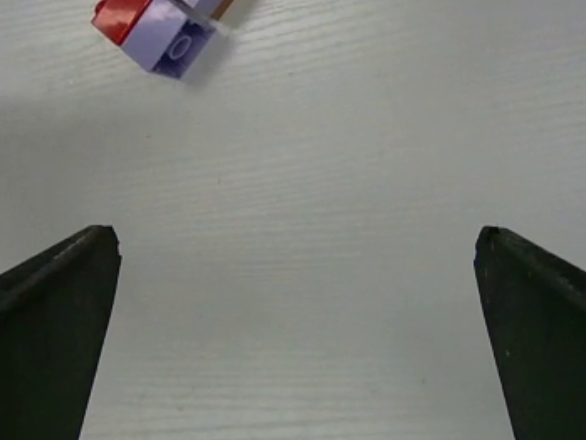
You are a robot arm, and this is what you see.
Camera distance of the point at (26, 81) (centimeters)? No need to be exact.
Answer: 34
Camera distance of the point at (0, 42) (centimeters)? No need to be exact.
Answer: 34
Camera distance of the point at (408, 254) (centimeters)? No need to be exact.
Answer: 29
Camera distance of the point at (521, 27) (centimeters)? No need to be exact.
Answer: 27
Camera distance of the point at (202, 284) (centimeters)? No need to be exact.
Answer: 32
Camera distance of the point at (69, 17) (centimeters)? No need to be exact.
Answer: 33
Range to the point at (544, 314) (centimeters)? No need to be exact.
Answer: 11
Distance of the point at (408, 254) relative to the point at (202, 284) (centimeters)? No need to be exact.
Answer: 10
